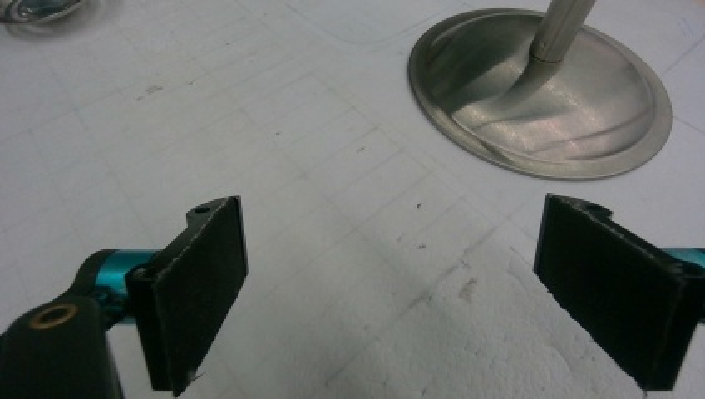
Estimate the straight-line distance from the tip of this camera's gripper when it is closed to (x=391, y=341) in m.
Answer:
0.05

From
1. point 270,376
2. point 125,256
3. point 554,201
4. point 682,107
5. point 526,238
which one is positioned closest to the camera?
point 125,256

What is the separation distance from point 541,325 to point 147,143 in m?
0.20

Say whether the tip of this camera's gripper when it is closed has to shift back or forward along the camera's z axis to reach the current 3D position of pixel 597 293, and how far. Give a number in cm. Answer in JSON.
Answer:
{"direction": "back", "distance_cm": 3.3}

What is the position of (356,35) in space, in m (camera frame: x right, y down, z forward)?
(0.003, -0.107, 0.237)

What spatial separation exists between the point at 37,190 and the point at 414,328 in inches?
7.20

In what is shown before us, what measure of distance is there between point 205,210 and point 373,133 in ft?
0.38

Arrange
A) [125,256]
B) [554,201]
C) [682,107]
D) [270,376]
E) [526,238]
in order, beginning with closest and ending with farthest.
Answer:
1. [125,256]
2. [554,201]
3. [270,376]
4. [526,238]
5. [682,107]

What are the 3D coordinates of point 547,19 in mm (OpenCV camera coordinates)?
(100, -92, 183)

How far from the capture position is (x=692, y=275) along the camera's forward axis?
0.200 ft

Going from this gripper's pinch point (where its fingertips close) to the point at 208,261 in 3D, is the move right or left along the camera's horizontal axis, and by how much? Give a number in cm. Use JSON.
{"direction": "left", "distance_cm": 4.0}

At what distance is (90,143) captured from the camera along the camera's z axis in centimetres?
18.6

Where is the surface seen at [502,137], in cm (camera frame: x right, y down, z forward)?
(7.5, -3.1, 18.0)

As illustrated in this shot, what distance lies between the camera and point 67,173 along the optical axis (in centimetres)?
17.5

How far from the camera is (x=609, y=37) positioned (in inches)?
9.14

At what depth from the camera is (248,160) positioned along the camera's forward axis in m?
0.18

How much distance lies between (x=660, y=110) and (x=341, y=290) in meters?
0.20

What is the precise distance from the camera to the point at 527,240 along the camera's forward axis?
0.15 m

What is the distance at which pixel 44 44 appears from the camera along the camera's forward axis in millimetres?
233

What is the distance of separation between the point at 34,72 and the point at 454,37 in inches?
10.19

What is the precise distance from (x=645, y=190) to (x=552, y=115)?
55 mm

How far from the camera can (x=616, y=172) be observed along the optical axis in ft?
0.56

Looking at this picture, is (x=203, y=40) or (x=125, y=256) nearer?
(x=125, y=256)

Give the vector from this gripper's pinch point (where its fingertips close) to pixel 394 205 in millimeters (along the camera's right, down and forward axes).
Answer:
(11, -4, 52)

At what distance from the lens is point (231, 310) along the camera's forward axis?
5.43 inches

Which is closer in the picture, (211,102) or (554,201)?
(554,201)

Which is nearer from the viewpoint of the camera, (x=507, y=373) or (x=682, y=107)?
(x=507, y=373)
